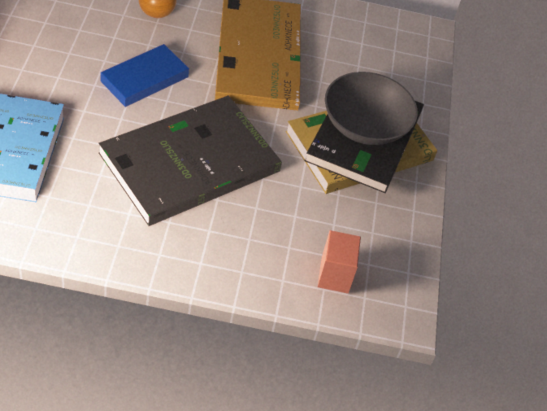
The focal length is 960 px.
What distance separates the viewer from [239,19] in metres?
1.666

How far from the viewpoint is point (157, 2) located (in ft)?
5.343

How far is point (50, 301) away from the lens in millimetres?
2211

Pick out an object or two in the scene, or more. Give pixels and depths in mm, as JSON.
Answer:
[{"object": "bowl", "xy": [370, 107], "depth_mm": 1538}, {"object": "book", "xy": [12, 146], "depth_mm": 1413}, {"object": "box", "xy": [144, 75], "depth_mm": 1552}]

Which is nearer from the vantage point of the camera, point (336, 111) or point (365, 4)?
point (336, 111)

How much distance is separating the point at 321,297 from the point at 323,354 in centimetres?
88.9

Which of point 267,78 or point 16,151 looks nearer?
point 16,151

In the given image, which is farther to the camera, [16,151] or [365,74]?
[365,74]

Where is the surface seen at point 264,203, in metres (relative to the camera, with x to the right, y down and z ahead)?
(-0.013, -0.004, 1.449)

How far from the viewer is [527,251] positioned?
97.98 inches

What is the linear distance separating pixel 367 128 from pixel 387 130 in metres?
0.031

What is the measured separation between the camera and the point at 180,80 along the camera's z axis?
1.583m

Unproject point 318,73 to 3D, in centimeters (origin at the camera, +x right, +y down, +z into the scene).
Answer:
(7.7, -22.6, 164.1)

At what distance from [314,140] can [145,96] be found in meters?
0.287

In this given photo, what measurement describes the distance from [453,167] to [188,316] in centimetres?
88.2

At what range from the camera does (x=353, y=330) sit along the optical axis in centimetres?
133.0

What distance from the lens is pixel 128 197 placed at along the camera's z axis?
4.664ft

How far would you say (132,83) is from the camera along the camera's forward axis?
1.537 meters
